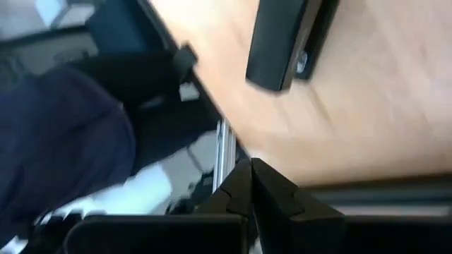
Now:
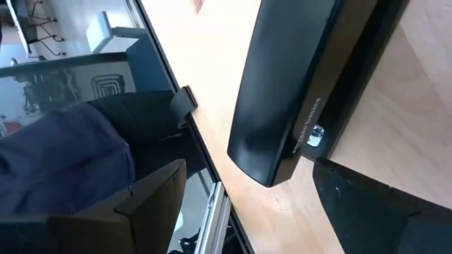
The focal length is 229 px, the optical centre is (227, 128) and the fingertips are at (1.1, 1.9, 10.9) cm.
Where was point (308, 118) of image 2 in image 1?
[301, 45]
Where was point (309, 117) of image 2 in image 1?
[301, 41]
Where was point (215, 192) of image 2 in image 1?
[221, 129]
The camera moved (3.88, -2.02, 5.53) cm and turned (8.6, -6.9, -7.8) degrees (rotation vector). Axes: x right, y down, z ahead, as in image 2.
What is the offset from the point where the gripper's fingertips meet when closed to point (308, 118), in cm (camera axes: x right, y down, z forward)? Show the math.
Match in image 1: (301, 45)
Lens distortion: small
Corrected for the turn = (301, 45) rotated by (-8.6, 6.9, 7.8) degrees = (338, 92)
Disparity in x = 338 − 308 = 30 px
Pixels from centre = 338 − 227 = 111 px
Depth = (focal length × move right − pixels from centre × move ahead) / disparity = (229 × 3.88 − 111 × 5.53) / 30 = (888.52 − 613.83) / 30 = 274.69 / 30 = 9.2 cm
Right of the camera = (x − centre x) × depth / focal length = (308 − 227) × 9.2 / 229 = 3.3 cm
Down from the camera = (y − centre y) × depth / focal length = (118 − 128) × 9.2 / 229 = -0.4 cm
Offset = (right, down, depth) − fingertips = (3.3, -0.4, 9.2) − (1.1, 1.9, 10.9) = (2.2, -2.3, -1.7) cm
If I closed now, would that point be between the fingertips? no
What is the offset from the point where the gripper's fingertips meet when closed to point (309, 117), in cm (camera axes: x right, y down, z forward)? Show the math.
Match in image 1: (301, 41)
Lens distortion: small
Corrected for the turn = (301, 41) rotated by (-8.6, 6.9, 7.8) degrees = (338, 88)
Disparity in x = 338 − 309 = 29 px
Pixels from centre = 338 − 227 = 111 px
Depth = (focal length × move right − pixels from centre × move ahead) / disparity = (229 × 3.88 − 111 × 5.53) / 29 = (888.52 − 613.83) / 29 = 274.69 / 29 = 9.5 cm
Right of the camera = (x − centre x) × depth / focal length = (309 − 227) × 9.5 / 229 = 3.4 cm
Down from the camera = (y − centre y) × depth / focal length = (117 − 128) × 9.5 / 229 = -0.5 cm
Offset = (right, down, depth) − fingertips = (3.4, -0.5, 9.5) − (1.1, 1.9, 10.9) = (2.3, -2.4, -1.4) cm
If I closed now, would that point be between the fingertips? no
